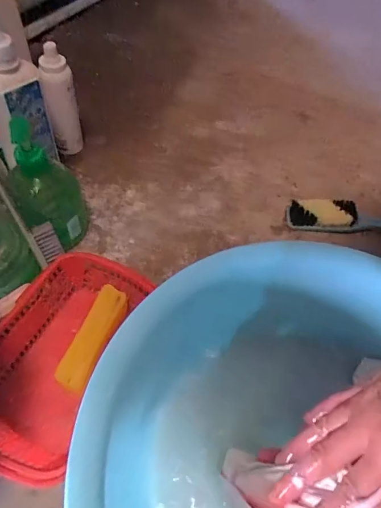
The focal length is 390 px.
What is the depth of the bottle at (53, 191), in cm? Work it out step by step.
Endpoints: (9, 129), (88, 224)
Actual size: about 14.1 cm
Size in pixels = sqrt((88 - 9)^2 + (224 - 129)^2) = 124 px
Distance = focal length * actual size / size in pixels = 390 * 14.1 / 124 = 44.3 cm
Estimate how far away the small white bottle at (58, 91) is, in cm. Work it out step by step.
Endpoints: (49, 41), (69, 155)
Actual size: about 15.8 cm
Size in pixels = sqrt((69 - 49)^2 + (155 - 41)^2) = 116 px
Distance = focal length * actual size / size in pixels = 390 * 15.8 / 116 = 53.1 cm
